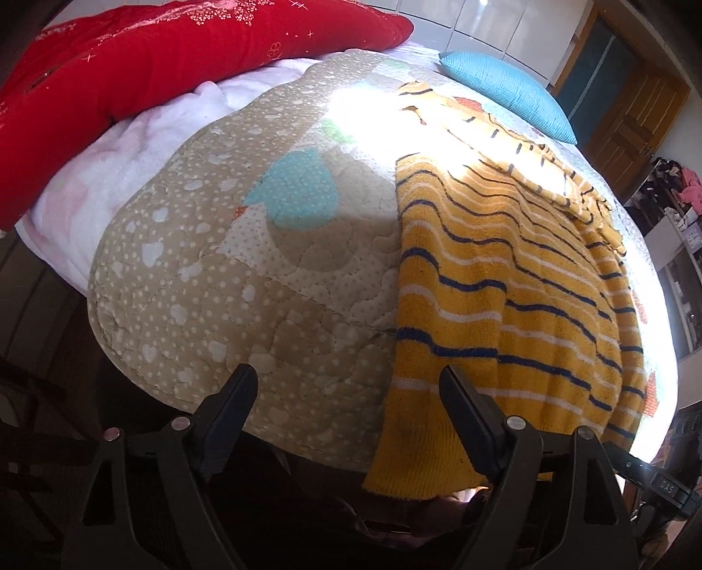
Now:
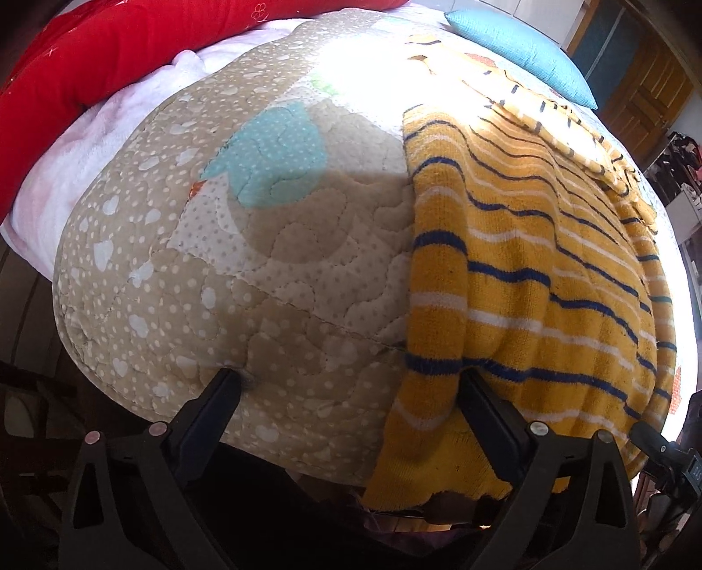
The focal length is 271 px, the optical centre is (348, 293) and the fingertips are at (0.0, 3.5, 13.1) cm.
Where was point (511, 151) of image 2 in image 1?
[484, 192]
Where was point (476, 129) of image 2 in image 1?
[455, 174]
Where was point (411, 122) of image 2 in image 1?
[402, 170]
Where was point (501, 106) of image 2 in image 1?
[479, 152]
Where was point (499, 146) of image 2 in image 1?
[474, 187]
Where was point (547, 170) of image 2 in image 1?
[512, 206]
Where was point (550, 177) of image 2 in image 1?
[514, 212]
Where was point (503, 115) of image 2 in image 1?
[481, 159]
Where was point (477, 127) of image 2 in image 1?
[455, 173]
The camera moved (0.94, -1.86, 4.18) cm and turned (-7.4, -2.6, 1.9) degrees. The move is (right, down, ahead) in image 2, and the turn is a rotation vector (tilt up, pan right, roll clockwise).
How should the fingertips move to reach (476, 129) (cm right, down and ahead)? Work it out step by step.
Same point in image 1: (455, 174)
Lens distortion: too large to triangulate
Depth by eye ≈ 16.3 cm
Right of the camera ≈ 9.9 cm
Down from the camera ≈ -12.7 cm
From the fingertips = (right, down, depth) - fingertips = (9.9, -12.7, 16.3) - (0.0, 3.5, 13.1) = (9.9, -16.2, 3.2) cm
Would closing now pinch that exact spot? no
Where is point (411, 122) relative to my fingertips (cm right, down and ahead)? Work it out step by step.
Same point in image 1: (402, 170)
Lens distortion: too large to triangulate
Depth by eye ≈ 14.4 cm
Right of the camera ≈ 4.1 cm
Down from the camera ≈ -10.9 cm
From the fingertips = (right, down, depth) - fingertips = (4.1, -10.9, 14.4) - (0.0, 3.5, 13.1) = (4.1, -14.4, 1.3) cm
Would closing now pinch that exact spot? no
